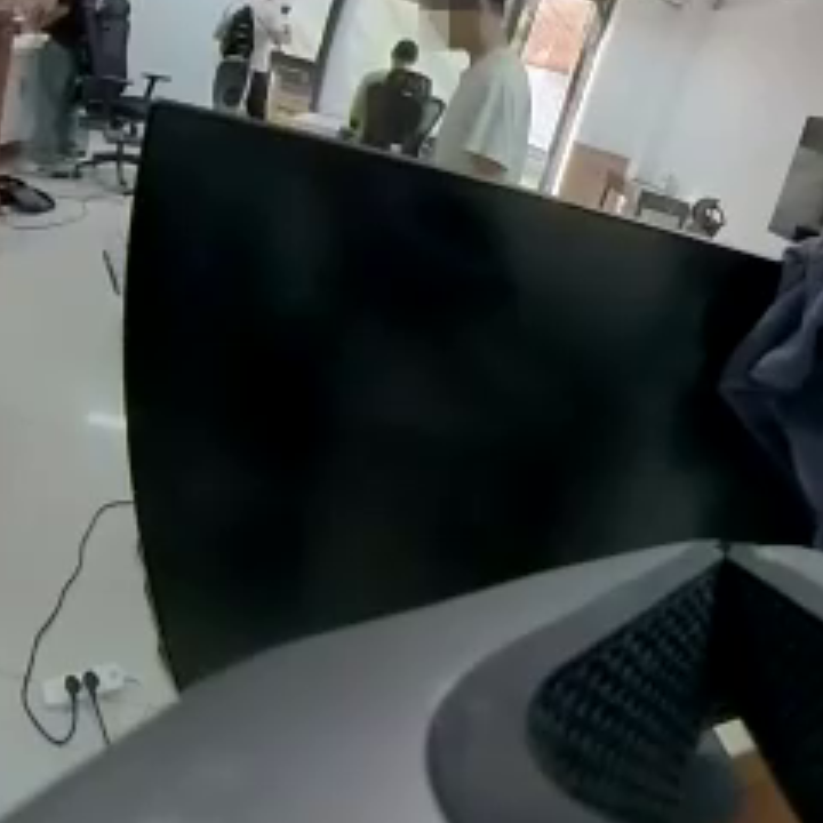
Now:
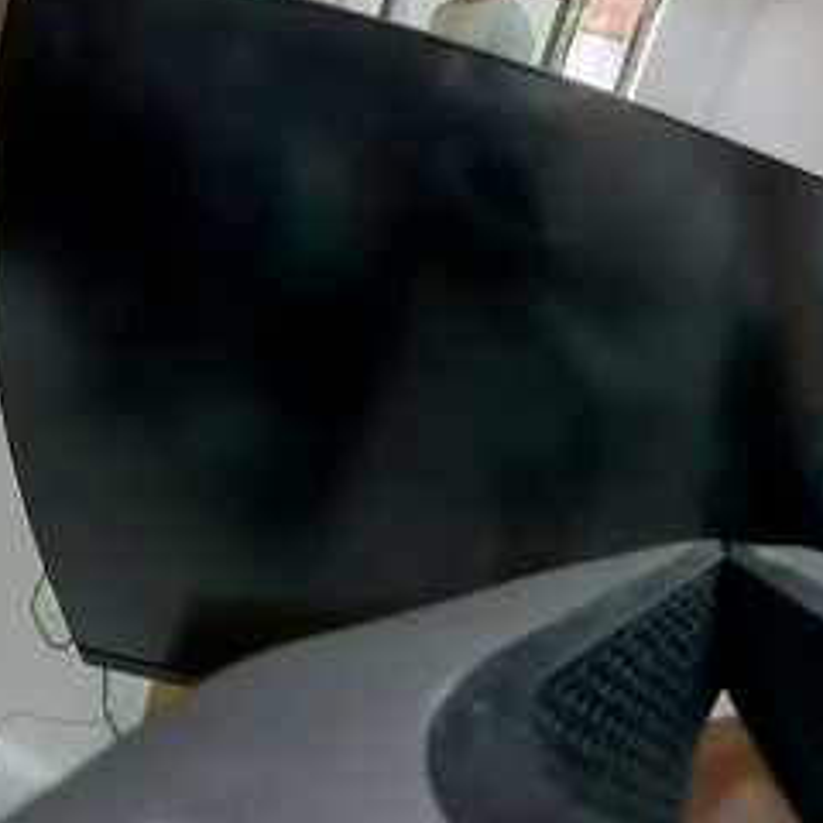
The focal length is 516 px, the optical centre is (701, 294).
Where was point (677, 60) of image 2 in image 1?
[620, 92]
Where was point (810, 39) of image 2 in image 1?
[753, 70]
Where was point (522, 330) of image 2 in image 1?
[668, 450]
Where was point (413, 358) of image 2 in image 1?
[580, 486]
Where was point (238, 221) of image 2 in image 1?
[422, 388]
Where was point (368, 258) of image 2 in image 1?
[547, 409]
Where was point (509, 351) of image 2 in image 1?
[657, 468]
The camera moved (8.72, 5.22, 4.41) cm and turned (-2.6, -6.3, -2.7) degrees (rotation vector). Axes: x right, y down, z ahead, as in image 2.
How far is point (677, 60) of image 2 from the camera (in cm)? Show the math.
Same point in image 1: (620, 92)
Lens distortion: too large to triangulate
Depth: about 515.2 cm
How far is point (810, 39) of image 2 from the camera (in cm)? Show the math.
Same point in image 1: (753, 70)
Lens distortion: too large to triangulate
Depth: about 393.1 cm
